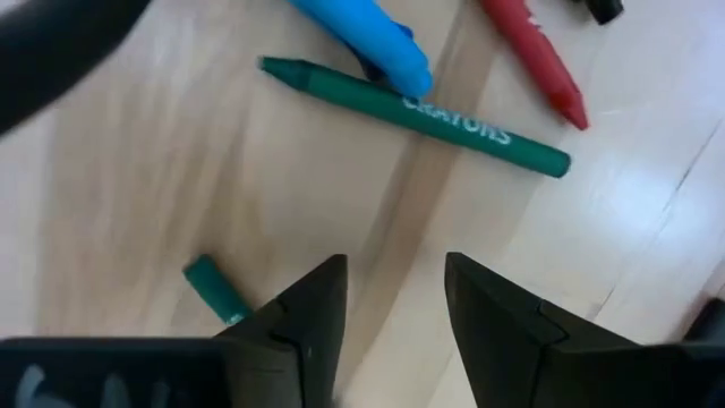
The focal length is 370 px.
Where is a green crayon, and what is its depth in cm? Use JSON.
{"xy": [419, 113], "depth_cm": 9.5}
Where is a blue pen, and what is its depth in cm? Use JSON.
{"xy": [363, 27], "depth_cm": 8.1}
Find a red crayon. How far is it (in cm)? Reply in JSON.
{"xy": [532, 57], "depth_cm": 9.6}
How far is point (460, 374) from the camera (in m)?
0.129
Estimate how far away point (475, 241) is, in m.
0.115
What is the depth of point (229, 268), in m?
0.109
